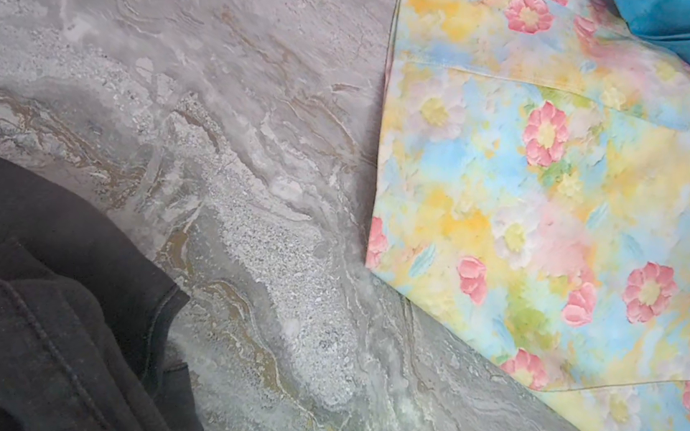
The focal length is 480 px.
Q: Along the viewing direction, how far away is the spot at (353, 137) (centimeters)? Answer in JSON.
A: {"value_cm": 38.1}
Q: How much distance lies between the spot at (186, 325) and the spot at (366, 181), point to point (centimeters)? Answer in JSON.
A: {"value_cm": 16.4}
Q: The spot at (366, 181) — depth (centimeters)? Answer in JSON.
A: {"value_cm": 37.9}
